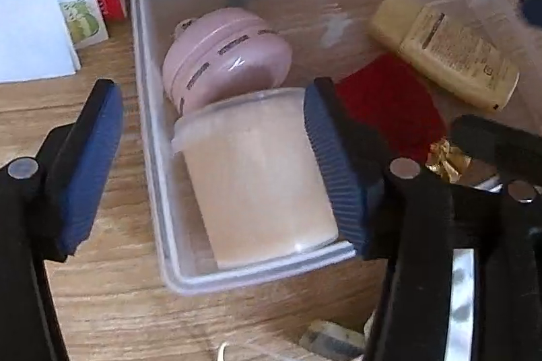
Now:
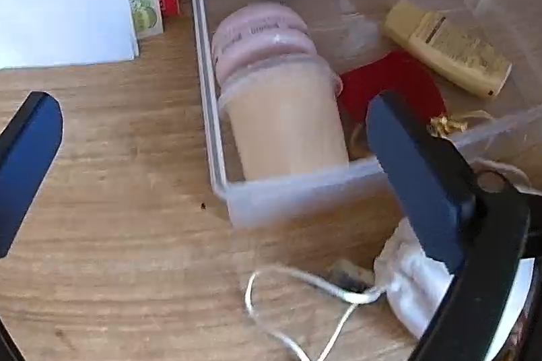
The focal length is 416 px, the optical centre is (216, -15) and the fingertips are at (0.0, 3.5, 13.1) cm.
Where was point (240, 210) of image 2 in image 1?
[201, 288]
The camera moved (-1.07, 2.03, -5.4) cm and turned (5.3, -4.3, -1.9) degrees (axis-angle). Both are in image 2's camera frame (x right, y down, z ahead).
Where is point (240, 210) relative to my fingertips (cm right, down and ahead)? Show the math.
Same point in image 1: (201, 288)
Lens distortion: too large to triangulate
Depth ≈ 18.0 cm
Right of the camera ≈ 1.2 cm
Down from the camera ≈ 10.9 cm
Offset = (right, down, depth) − fingertips = (1.2, 10.9, 18.0) − (0.0, 3.5, 13.1) = (1.2, 7.4, 4.9) cm
Between the fingers? no
